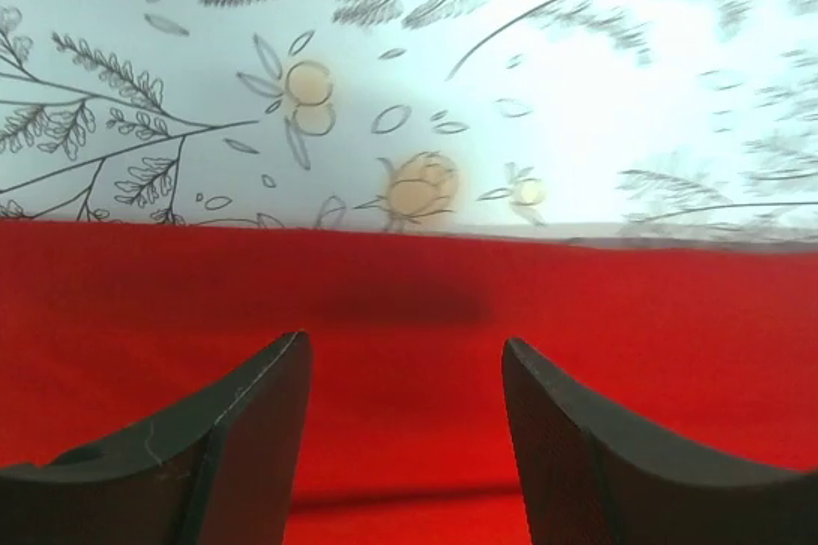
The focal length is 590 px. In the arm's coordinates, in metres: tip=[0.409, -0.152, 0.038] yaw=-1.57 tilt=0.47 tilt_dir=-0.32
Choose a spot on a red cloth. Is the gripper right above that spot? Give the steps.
Red cloth: at (77, 328)
Where the gripper would land: (393, 317)
Error right in the image ~ -0.083 m
Error up in the image ~ 0.003 m
Image right, in the arm's axes = (cos(yaw), sin(yaw)) = (cos(-1.57), sin(-1.57)) = (0.001, -1.000)
Image up, in the arm's axes = (-sin(yaw), cos(yaw)) = (1.000, 0.001)
Move = error right * image right + error up * image up = -0.083 * (0.001, -1.000) + 0.003 * (1.000, 0.001) = (0.003, 0.083) m
New position = tip + move = (0.409, -0.152) + (0.003, 0.083) = (0.412, -0.069) m
Length of the move = sqrt(0.003**2 + 0.083**2) = 0.083 m
Lined up (within 0.02 m)? 0.083 >= 0.02, so no
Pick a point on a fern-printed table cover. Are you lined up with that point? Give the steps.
Fern-printed table cover: at (550, 75)
Where the gripper would land: (393, 317)
Error right in the image ~ 0.040 m
Error up in the image ~ 0.063 m
Image right, in the arm's axes = (cos(yaw), sin(yaw)) = (cos(-1.57), sin(-1.57)) = (0.001, -1.000)
Image up, in the arm's axes = (-sin(yaw), cos(yaw)) = (1.000, 0.001)
Move = error right * image right + error up * image up = 0.040 * (0.001, -1.000) + 0.063 * (1.000, 0.001) = (0.063, -0.040) m
New position = tip + move = (0.409, -0.152) + (0.063, -0.040) = (0.472, -0.192) m
Length of the move = sqrt(0.063**2 + (-0.040)**2) = 0.075 m
Lined up (within 0.02 m)? 0.075 >= 0.02, so no
